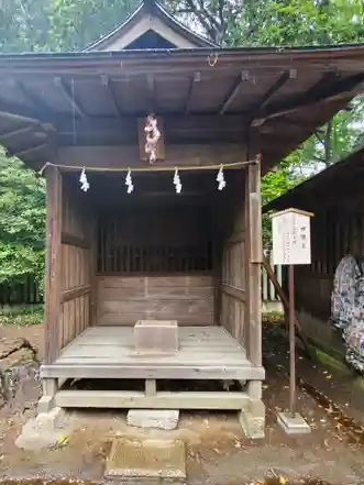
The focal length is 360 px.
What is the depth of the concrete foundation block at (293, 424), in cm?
393.0
